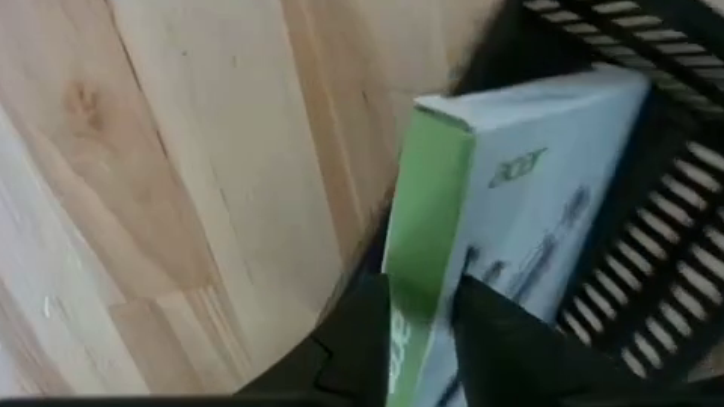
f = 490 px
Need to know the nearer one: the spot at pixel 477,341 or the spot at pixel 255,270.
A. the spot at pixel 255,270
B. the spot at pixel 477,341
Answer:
B
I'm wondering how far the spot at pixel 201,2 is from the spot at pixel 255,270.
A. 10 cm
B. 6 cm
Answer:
A
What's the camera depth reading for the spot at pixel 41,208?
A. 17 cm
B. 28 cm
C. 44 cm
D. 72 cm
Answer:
A
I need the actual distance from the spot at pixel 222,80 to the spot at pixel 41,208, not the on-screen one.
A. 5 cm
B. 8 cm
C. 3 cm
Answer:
B
